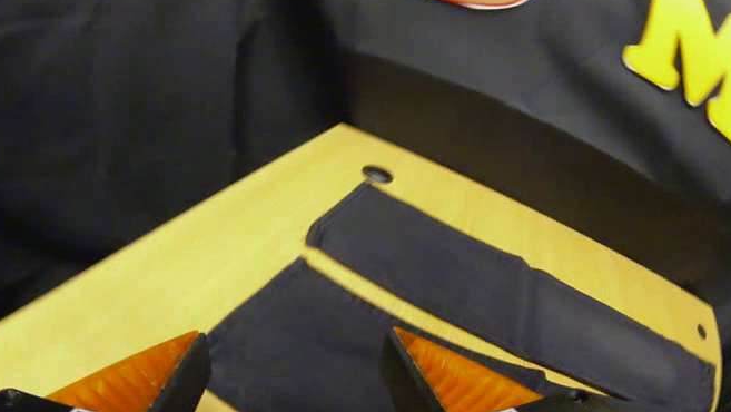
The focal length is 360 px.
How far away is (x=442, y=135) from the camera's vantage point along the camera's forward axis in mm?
586

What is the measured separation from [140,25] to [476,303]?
0.69 m

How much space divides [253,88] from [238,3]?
0.640 ft

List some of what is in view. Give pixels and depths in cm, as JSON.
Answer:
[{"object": "light wooden table", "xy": [174, 268], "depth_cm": 30.2}, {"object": "black jeans", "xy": [323, 362], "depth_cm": 27.5}]

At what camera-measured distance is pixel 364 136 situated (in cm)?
66.6

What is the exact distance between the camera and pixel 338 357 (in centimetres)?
28.3

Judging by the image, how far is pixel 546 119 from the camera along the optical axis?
48.8cm

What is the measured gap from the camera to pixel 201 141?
64.4cm

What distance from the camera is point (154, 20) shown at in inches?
17.61

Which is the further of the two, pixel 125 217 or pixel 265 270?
pixel 125 217

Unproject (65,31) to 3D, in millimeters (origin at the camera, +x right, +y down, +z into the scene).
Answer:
(-464, -322, 348)

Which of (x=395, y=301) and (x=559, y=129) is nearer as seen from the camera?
(x=395, y=301)

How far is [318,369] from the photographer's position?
26.8 centimetres

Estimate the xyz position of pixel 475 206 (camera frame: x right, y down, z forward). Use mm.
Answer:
(178, 2, 555)

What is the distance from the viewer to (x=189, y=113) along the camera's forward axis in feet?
1.93

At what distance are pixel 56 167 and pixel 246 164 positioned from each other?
1.336ft

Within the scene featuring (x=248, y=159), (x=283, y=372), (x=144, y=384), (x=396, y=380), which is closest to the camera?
(x=144, y=384)

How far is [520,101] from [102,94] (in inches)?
27.10
